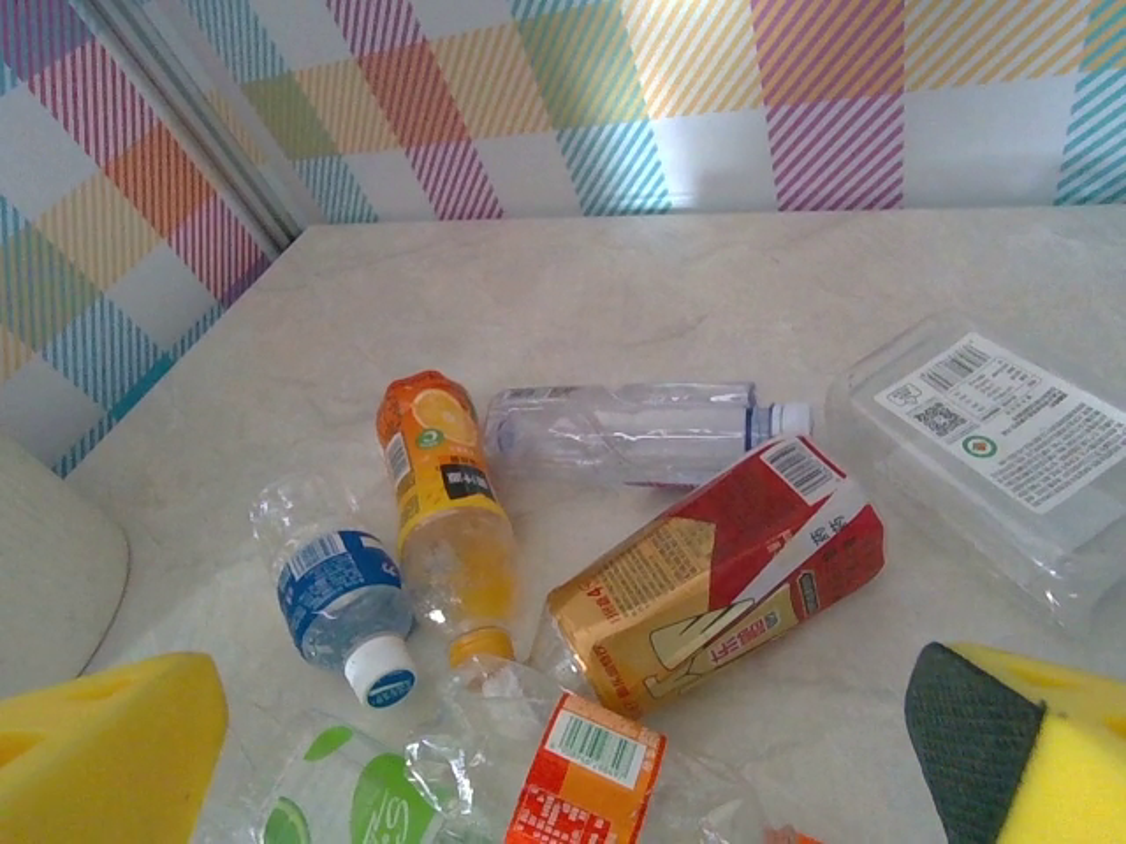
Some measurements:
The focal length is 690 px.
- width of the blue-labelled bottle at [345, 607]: 0.062 metres
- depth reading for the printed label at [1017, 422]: 0.289 metres
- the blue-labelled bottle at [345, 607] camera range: 0.345 metres
